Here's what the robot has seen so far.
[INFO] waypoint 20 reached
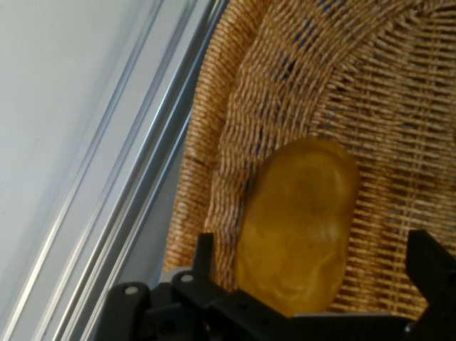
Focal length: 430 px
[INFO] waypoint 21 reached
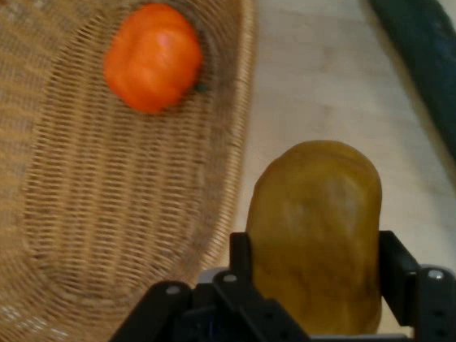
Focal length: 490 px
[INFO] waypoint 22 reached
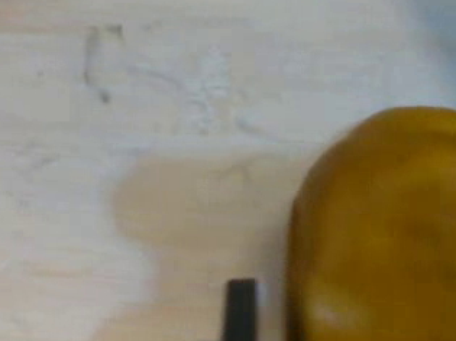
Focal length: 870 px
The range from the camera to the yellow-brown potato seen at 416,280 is 170 millimeters.
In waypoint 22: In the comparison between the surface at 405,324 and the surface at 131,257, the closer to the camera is the surface at 405,324.
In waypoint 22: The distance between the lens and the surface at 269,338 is 230 millimeters.
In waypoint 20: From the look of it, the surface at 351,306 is 242 millimeters from the camera.
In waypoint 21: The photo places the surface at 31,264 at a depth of 418 millimeters.
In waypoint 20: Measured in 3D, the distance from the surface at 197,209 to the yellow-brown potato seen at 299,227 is 52 millimeters.
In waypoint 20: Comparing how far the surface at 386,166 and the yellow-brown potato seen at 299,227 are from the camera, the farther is the surface at 386,166.
